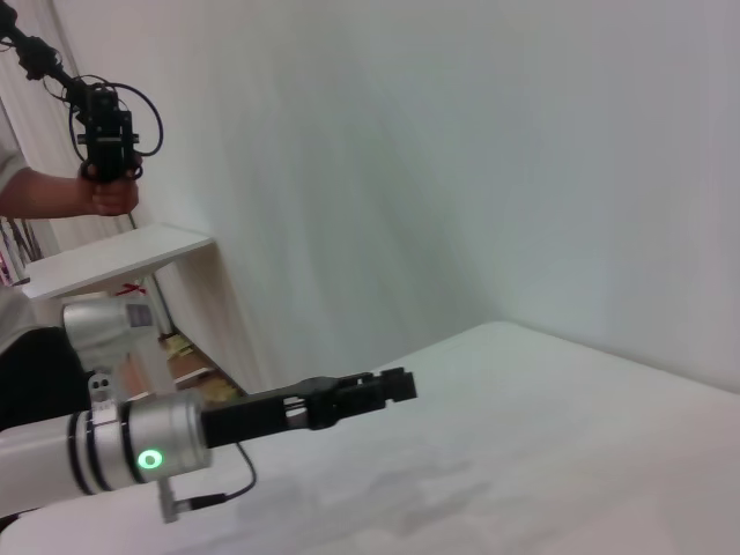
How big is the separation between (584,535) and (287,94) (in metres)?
0.999

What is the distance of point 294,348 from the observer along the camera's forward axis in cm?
180.0

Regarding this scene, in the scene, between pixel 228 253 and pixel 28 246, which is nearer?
pixel 228 253

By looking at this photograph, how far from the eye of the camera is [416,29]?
34.32 inches

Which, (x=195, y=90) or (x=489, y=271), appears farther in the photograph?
(x=195, y=90)

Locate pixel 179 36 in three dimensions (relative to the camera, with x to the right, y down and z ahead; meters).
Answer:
(-0.491, -0.604, 1.754)

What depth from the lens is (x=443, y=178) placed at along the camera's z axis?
36.65 inches

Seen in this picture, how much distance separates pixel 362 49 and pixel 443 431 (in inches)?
23.05

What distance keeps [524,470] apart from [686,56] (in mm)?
362

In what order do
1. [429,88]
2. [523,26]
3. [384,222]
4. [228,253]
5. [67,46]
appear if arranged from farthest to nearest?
[67,46], [228,253], [384,222], [429,88], [523,26]

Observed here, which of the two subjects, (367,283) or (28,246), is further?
(28,246)

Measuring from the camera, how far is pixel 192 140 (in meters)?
1.984

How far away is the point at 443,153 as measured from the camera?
35.87 inches

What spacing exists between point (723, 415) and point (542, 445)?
15.2 cm

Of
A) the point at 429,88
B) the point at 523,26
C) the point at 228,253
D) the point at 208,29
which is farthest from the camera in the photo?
the point at 228,253

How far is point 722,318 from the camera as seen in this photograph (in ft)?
2.051

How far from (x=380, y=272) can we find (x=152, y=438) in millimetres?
761

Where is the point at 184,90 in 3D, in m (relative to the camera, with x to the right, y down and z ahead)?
(-0.514, -0.502, 1.876)

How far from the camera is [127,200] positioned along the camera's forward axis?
3.512 ft

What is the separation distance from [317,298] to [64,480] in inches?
41.89

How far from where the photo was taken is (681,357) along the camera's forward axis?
2.230 feet

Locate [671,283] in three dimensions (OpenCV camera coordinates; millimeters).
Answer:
(275, 4, 661)

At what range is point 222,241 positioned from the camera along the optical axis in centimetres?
208.3
